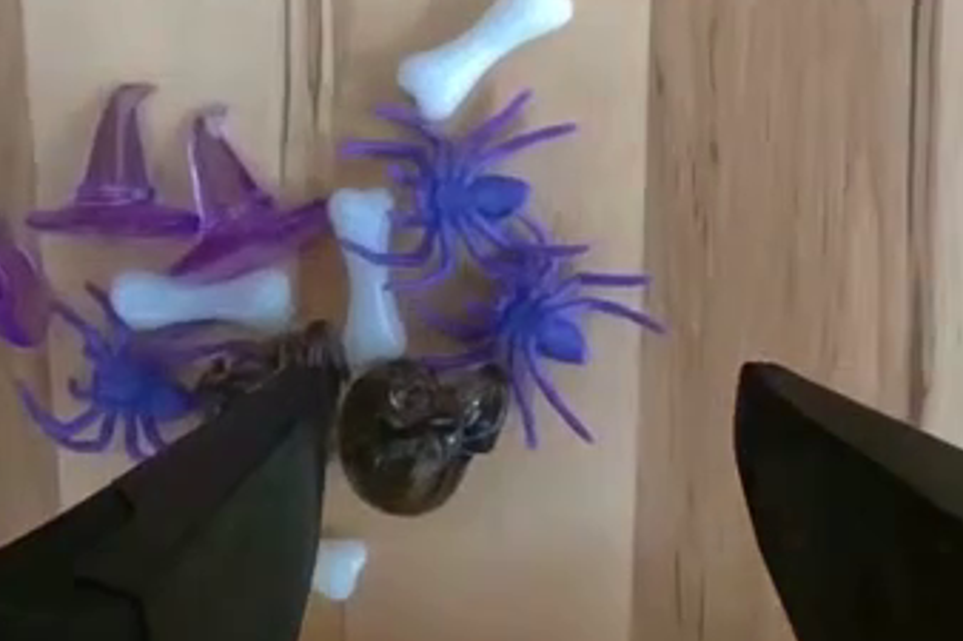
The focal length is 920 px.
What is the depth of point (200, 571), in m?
0.07
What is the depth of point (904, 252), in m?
0.13
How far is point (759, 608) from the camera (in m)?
0.14
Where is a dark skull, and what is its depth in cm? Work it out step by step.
Pixel: (423, 434)
Endpoints: (410, 518), (427, 365)
Span in pixels = √((427 - 410)² + (518 - 365)²) = 154 px
True span ≈ 2.2 cm
Distance from the camera = focal length · true span / span in pixels = 920 · 2.2 / 154 = 13.1 cm
